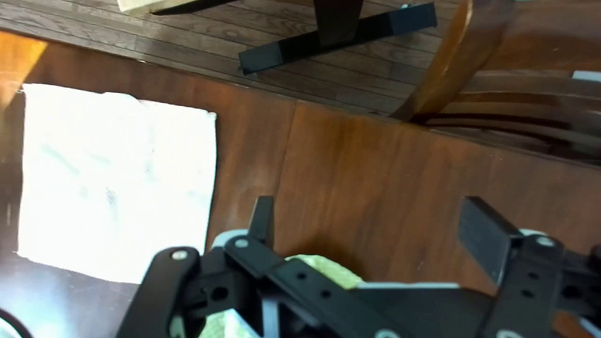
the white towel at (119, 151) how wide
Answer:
292 mm
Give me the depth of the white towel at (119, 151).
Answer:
495 mm
